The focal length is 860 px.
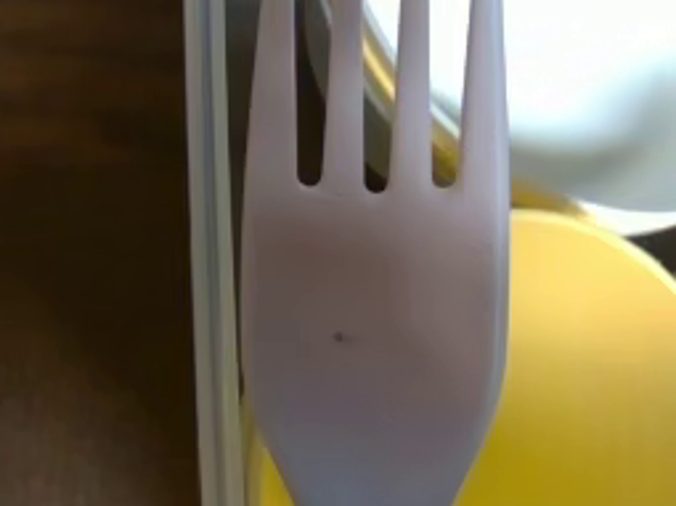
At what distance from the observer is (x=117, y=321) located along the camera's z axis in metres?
0.20

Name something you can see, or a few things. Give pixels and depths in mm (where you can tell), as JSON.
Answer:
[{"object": "white bowl", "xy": [634, 14], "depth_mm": 223}, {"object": "fork", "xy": [375, 305]}, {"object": "yellow cup", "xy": [608, 464], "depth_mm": 145}]

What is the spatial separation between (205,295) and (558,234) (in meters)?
0.10

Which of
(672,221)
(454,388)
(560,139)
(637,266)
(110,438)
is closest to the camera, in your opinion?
(454,388)

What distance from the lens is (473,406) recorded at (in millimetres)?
83

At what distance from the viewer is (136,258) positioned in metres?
0.20

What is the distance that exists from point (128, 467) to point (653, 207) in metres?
0.13

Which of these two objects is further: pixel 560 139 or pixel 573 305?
pixel 560 139

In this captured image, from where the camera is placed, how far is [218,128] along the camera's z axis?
20.9 centimetres

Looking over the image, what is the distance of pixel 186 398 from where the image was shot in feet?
0.65

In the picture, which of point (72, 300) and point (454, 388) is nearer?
point (454, 388)

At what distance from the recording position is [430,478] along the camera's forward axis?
0.08 m

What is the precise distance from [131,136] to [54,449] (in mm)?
74

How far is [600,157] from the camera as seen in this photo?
8.50 inches

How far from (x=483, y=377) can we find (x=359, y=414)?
0.01m

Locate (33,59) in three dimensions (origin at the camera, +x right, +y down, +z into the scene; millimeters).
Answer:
(-70, -44, 202)

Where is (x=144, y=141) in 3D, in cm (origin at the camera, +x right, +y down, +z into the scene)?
(-4.5, -2.6, 20.5)

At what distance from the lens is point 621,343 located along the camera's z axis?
0.14 m
